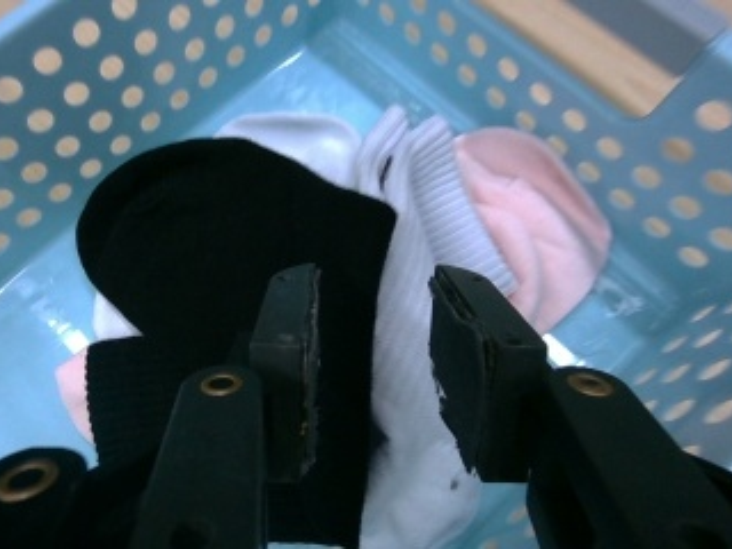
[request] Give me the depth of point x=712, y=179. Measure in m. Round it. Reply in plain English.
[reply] Point x=712, y=179 appears at a camera distance of 0.15 m.
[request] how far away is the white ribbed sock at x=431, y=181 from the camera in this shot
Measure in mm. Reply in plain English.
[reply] The range from the camera to the white ribbed sock at x=431, y=181 is 166 mm.
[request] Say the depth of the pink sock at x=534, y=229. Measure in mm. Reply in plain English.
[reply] From the lens, the pink sock at x=534, y=229 is about 184 mm away.
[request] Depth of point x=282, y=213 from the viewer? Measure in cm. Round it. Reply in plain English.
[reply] Seen from the camera, point x=282, y=213 lies at a depth of 18 cm.
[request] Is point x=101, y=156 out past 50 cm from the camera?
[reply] no
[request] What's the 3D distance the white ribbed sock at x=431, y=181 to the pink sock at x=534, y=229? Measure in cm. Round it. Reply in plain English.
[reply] The distance of the white ribbed sock at x=431, y=181 from the pink sock at x=534, y=229 is about 5 cm.
